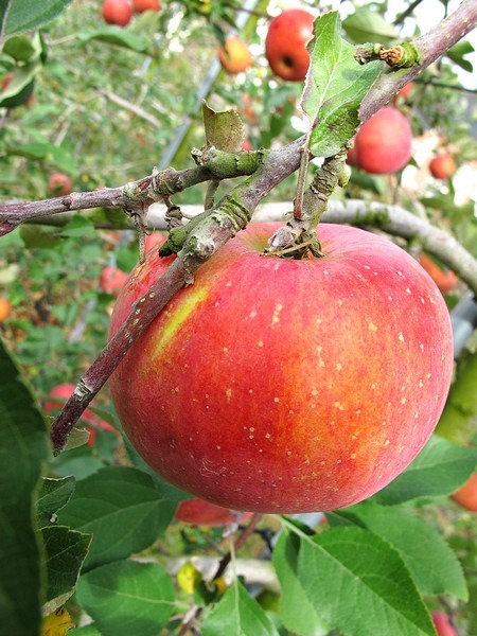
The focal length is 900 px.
Operator: How far is the apple stem at x=311, y=211 from where the picture was taken? Use cm.
Robot: 24.2 centimeters
Operator: depth of the thick woody branch at x=173, y=282
Use cm.
Robot: 22.2 centimeters
Operator: camera to the green leaf at x=334, y=87 distance pls
Use cm.
Robot: 23.1 centimeters
